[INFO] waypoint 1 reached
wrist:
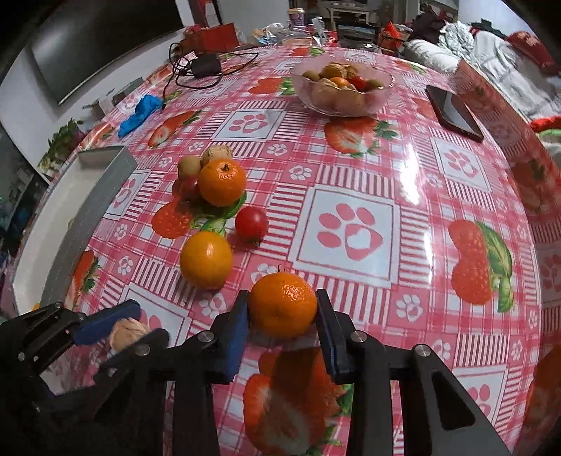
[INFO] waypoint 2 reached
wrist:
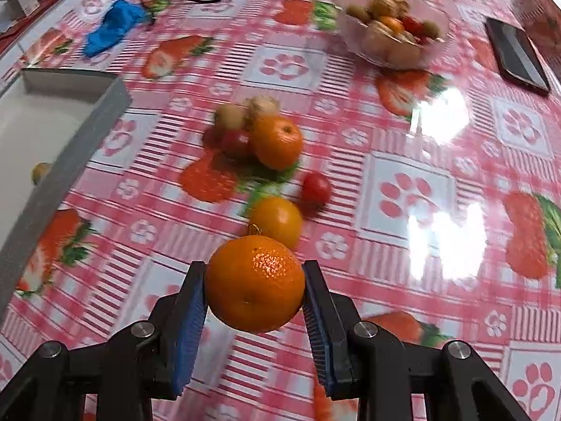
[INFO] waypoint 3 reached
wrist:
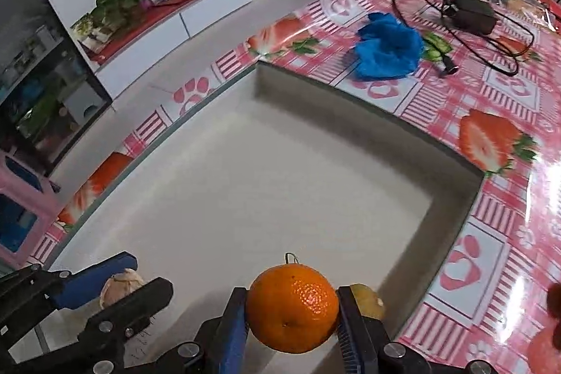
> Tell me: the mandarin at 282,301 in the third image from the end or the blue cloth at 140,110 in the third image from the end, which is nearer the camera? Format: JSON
{"value": "mandarin"}
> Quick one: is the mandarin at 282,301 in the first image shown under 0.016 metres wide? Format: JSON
{"value": false}
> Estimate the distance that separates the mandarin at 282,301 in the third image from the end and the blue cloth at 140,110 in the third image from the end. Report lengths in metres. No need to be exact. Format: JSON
{"value_m": 0.44}
